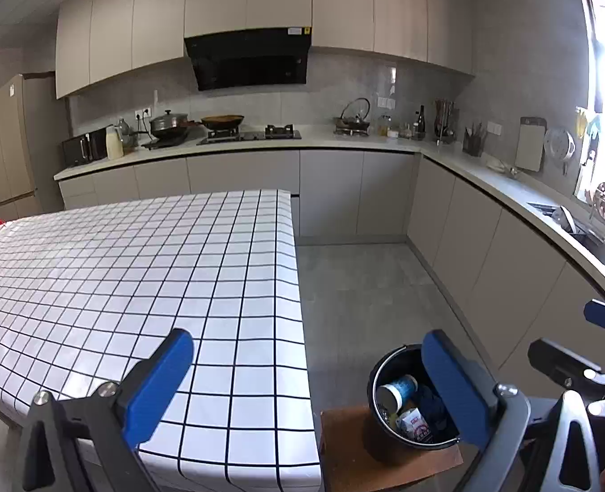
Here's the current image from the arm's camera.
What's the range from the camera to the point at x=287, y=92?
2.0 m.
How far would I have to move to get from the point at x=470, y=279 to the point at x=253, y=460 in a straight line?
1.5 m.
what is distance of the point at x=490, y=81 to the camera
1.4 m.
